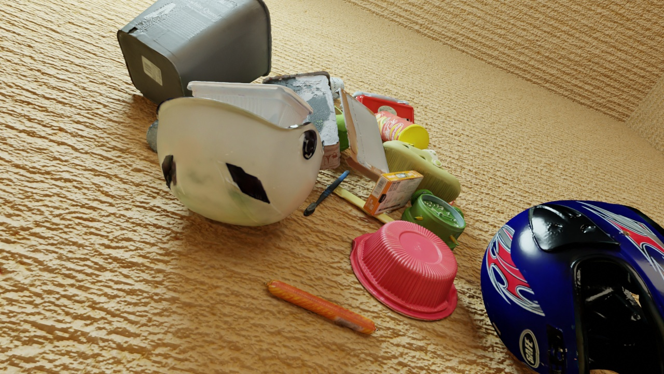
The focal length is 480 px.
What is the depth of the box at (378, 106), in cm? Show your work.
Opposite edges: (352, 95), (413, 110)
Physical size across the line of sight ≈ 17.2 cm
Apparent size = √((413 − 352)² + (110 − 95)²) = 63 px
Depth = focal length × physical size / apparent size = 480 × 17.2 / 63 = 131.0 cm
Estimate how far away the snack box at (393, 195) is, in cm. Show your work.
Opposite edges: (364, 210), (423, 176)
Physical size across the line of sight ≈ 12.8 cm
Apparent size = √((423 − 364)² + (210 − 176)²) = 68 px
Depth = focal length × physical size / apparent size = 480 × 12.8 / 68 = 90.4 cm
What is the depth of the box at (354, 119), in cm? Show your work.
Opposite edges: (301, 73), (375, 180)
Physical size across the line of sight ≈ 24.3 cm
Apparent size = √((375 − 301)² + (180 − 73)²) = 130 px
Depth = focal length × physical size / apparent size = 480 × 24.3 / 130 = 89.7 cm
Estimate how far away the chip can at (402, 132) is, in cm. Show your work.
Opposite edges: (376, 120), (429, 142)
Physical size across the line of sight ≈ 13.4 cm
Apparent size = √((429 − 376)² + (142 − 120)²) = 57 px
Depth = focal length × physical size / apparent size = 480 × 13.4 / 57 = 112.8 cm
